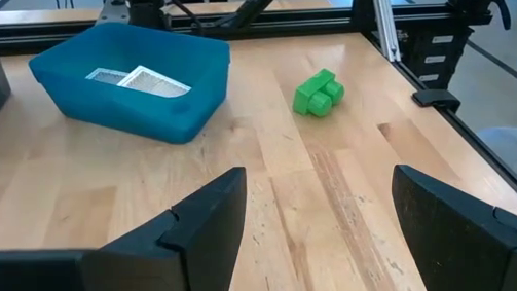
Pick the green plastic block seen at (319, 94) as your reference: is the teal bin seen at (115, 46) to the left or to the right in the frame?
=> Left
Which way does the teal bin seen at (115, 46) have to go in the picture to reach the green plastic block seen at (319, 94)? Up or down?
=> Down
